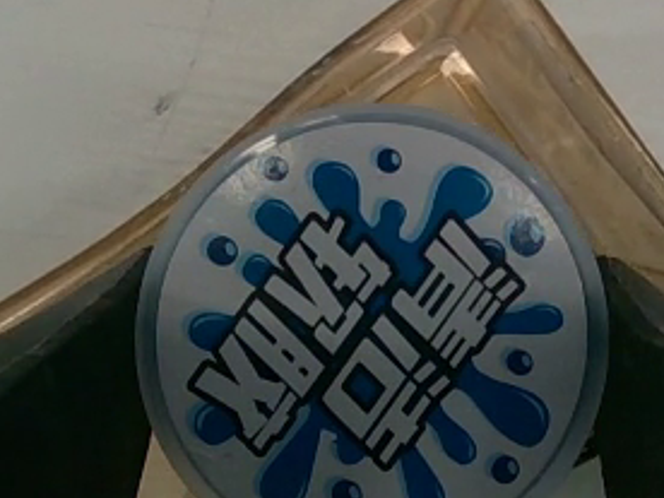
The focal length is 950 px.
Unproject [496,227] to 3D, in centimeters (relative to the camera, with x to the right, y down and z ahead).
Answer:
(2.2, -0.3, 12.4)

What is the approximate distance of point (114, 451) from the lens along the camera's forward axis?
0.402ft

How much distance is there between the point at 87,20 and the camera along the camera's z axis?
0.224m

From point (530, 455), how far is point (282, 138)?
5.4 cm

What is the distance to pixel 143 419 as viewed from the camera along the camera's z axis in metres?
0.135

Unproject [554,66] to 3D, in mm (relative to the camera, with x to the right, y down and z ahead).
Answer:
(38, -31, 155)

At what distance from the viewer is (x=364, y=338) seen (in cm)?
12.6

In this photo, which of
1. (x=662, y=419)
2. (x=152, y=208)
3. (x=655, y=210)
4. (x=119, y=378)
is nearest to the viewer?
(x=662, y=419)

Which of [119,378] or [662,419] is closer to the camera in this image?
[662,419]

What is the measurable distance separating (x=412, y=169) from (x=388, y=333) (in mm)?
22

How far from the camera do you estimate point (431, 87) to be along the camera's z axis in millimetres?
158

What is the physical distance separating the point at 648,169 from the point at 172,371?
0.084 m

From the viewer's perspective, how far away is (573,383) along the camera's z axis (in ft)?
0.410

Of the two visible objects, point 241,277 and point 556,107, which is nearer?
point 241,277

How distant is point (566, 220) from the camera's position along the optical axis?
12.4 cm

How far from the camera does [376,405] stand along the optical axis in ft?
0.416

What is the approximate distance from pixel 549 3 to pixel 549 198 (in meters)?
0.113

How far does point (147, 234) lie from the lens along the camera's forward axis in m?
0.200

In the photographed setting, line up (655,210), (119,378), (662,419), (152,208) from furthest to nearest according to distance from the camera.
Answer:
(152,208) → (655,210) → (119,378) → (662,419)

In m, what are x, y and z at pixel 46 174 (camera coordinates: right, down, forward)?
(-0.066, -0.018, 0.226)

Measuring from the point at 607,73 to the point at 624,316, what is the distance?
117 millimetres

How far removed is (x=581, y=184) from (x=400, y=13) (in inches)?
1.67

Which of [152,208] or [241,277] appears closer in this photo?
[241,277]
